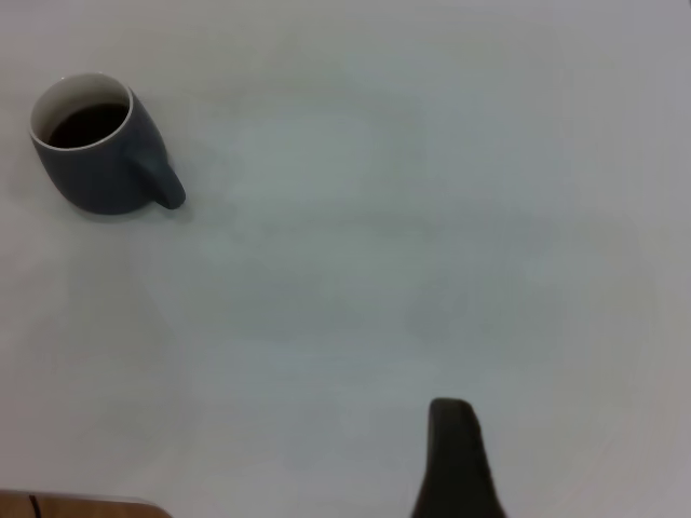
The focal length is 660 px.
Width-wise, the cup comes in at eighty-nine millimetres.
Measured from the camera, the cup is four hundred ninety-five millimetres away.
